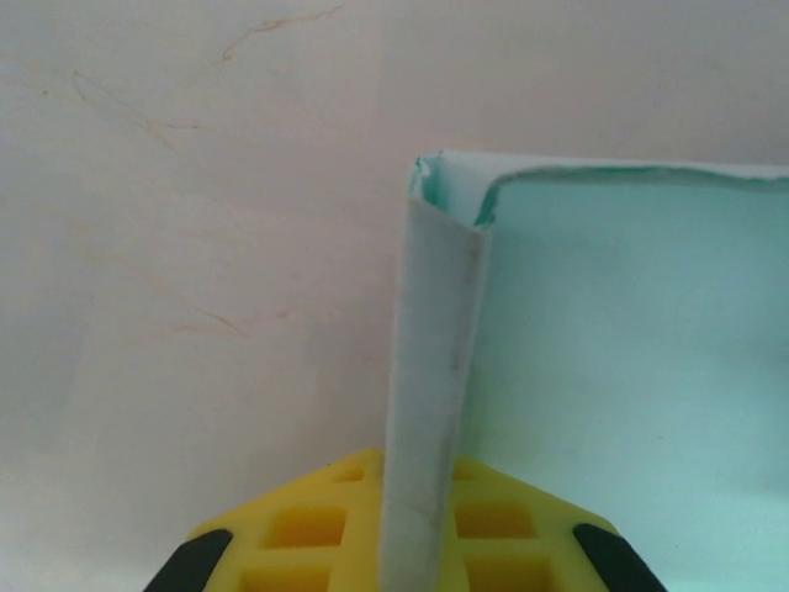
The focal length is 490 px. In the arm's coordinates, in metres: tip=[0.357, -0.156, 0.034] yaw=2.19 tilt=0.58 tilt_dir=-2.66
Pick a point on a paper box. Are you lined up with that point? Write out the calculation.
Paper box: pixel (617, 370)
Spot straight below the gripper: (396, 457)
Gap right in the image ~ 0.053 m
Gap up in the image ~ 0.019 m
Image right, in the arm's axes = (cos(yaw), sin(yaw)) = (cos(2.19), sin(2.19)) = (-0.580, 0.814)
Image up, in the arm's axes = (-sin(yaw), cos(yaw)) = (-0.814, -0.580)
Move = gap right * image right + gap up * image up = 0.053 * (-0.580, 0.814) + 0.019 * (-0.814, -0.580) = (-0.046, 0.032) m
Goal = tip + move = (0.357, -0.156) + (-0.046, 0.032) = (0.311, -0.124) m
Distance to move = sqrt((-0.046)**2 + 0.032**2) = 0.056 m
Lined up (within 0.02 m)? 0.056 >= 0.02, so no
